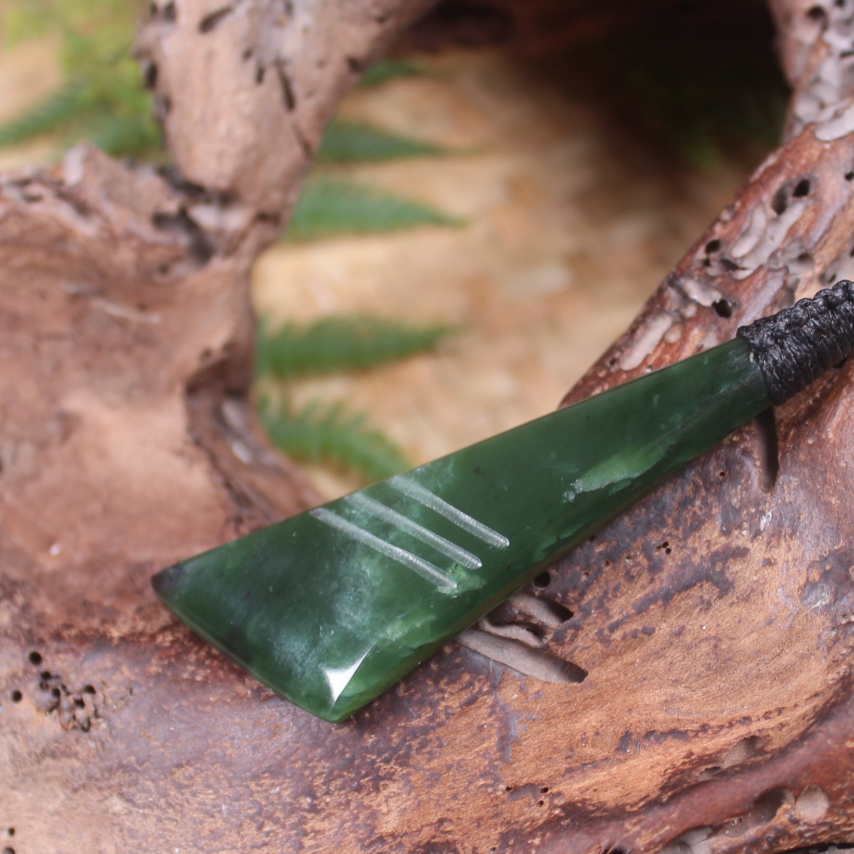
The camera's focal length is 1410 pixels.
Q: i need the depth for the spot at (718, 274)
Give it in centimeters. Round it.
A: 15 centimetres
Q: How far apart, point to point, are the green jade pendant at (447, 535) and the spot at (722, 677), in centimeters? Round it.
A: 3 centimetres
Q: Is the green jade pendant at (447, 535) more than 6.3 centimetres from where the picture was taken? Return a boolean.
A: True
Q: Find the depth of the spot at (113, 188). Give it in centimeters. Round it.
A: 17 centimetres
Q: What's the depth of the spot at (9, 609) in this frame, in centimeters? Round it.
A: 15 centimetres
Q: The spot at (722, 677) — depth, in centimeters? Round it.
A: 14 centimetres
